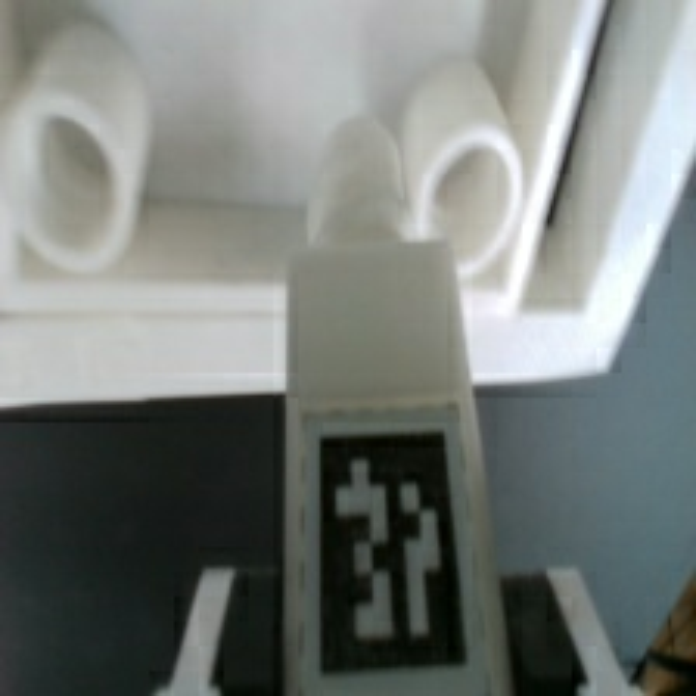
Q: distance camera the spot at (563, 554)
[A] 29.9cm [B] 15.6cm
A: A
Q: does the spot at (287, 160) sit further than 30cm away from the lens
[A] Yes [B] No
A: B
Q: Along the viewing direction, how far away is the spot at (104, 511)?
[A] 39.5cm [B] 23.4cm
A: B
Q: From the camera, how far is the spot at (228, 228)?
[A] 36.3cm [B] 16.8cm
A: B
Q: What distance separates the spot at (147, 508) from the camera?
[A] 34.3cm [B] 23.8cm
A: B
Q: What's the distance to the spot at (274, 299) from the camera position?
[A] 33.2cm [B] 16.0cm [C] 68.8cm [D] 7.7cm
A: B
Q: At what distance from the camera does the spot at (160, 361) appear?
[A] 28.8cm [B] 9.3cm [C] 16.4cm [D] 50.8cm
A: C
